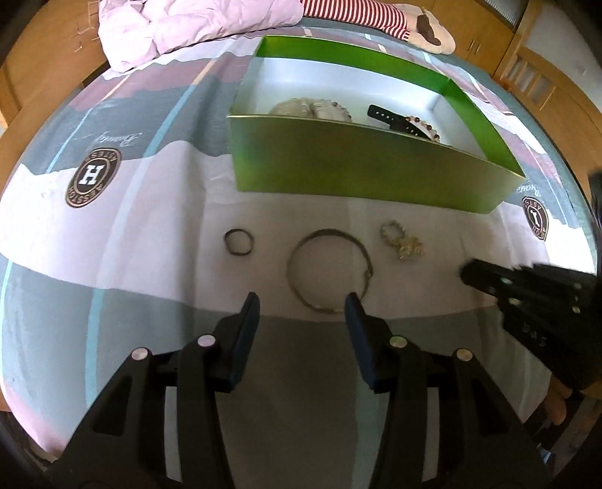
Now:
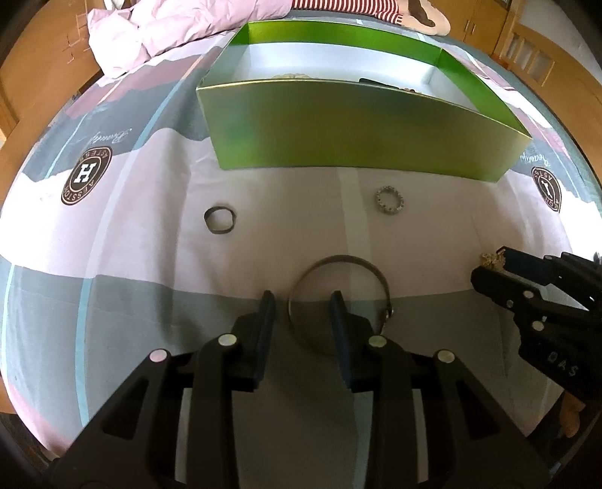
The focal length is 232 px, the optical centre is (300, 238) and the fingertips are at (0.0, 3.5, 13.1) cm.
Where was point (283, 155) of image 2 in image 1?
[298, 183]
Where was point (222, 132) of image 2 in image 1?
[242, 156]
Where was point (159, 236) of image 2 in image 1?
[178, 253]
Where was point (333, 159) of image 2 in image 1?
[344, 190]
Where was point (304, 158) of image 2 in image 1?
[318, 188]
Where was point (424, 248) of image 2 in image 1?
[420, 276]
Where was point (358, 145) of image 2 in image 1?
[369, 181]
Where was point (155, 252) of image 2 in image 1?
[173, 270]
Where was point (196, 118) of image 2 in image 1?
[211, 132]
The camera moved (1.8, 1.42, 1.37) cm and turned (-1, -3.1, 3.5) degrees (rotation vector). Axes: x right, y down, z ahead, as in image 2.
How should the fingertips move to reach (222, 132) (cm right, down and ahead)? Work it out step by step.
Match in image 1: (242, 156)
Lens distortion: too large to triangulate
Estimated depth ≈ 13.0 cm
Right of the camera ≈ -5.0 cm
Down from the camera ≈ -6.8 cm
From the fingertips = (right, down, depth) - fingertips = (-5.0, -6.8, 13.0) - (0.0, 3.5, 13.1) = (-5.0, -10.3, -0.1) cm
If I closed now, would that point be between the fingertips? no
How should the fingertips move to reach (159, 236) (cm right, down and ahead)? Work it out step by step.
Match in image 1: (178, 253)
Lens distortion: too large to triangulate
Estimated depth ≈ 12.9 cm
Right of the camera ≈ -9.0 cm
Down from the camera ≈ -0.2 cm
From the fingertips = (right, down, depth) - fingertips = (-9.0, -0.2, 12.9) - (0.0, 3.5, 13.1) = (-9.0, -3.7, -0.2) cm
If I closed now, would that point be between the fingertips? no
